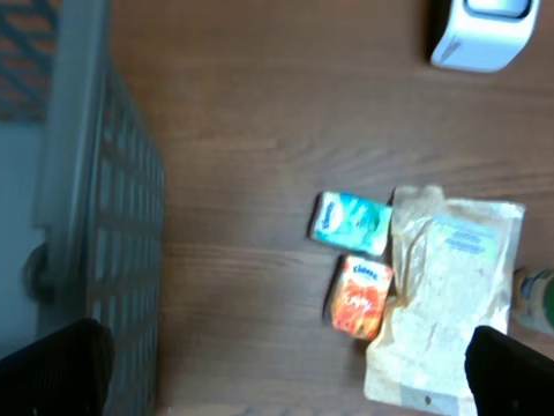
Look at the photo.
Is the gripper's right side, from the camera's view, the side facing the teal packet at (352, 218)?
yes

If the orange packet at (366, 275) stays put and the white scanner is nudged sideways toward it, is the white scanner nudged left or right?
left

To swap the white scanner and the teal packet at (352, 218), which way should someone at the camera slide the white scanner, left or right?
left

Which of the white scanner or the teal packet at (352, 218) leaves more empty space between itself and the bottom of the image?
the white scanner

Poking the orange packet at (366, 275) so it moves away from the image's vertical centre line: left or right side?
left

